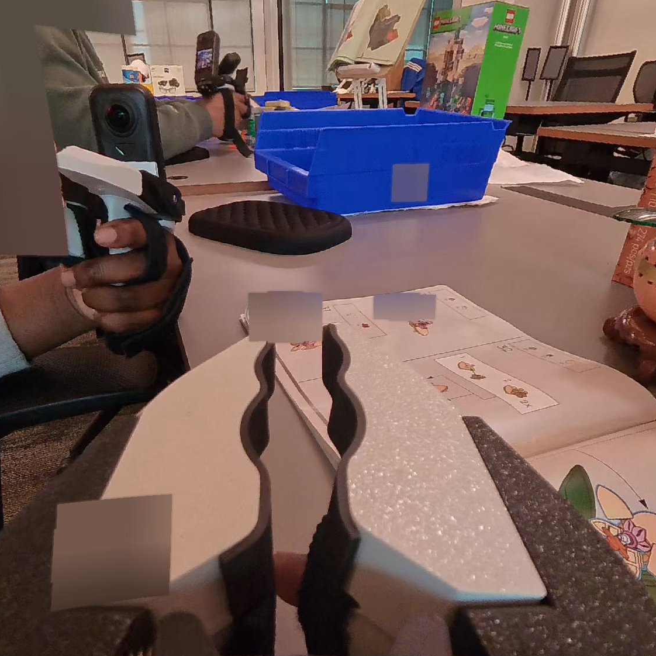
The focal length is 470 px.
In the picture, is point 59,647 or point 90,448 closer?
point 59,647

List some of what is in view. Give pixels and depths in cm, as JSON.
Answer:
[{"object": "instruction booklet", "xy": [462, 371], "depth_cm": 28.5}]

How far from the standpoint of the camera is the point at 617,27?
5184 mm

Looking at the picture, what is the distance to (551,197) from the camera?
748 mm

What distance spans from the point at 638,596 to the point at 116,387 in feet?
1.157

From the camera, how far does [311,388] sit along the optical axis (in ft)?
0.865

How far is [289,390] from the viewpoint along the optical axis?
26.1cm

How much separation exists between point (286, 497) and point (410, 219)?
48.8 cm

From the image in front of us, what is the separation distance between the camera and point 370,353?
4.54 inches

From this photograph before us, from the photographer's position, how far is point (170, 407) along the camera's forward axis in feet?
0.305

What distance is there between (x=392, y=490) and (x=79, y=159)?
227 mm

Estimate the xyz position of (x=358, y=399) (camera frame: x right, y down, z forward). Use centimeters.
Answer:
(0.6, 1.6, 9.8)

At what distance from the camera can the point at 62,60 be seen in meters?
0.847

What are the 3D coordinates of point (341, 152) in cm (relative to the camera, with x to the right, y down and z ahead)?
(1.3, -20.1, 57.6)

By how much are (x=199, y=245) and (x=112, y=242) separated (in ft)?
0.828

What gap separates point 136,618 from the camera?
0.056 metres
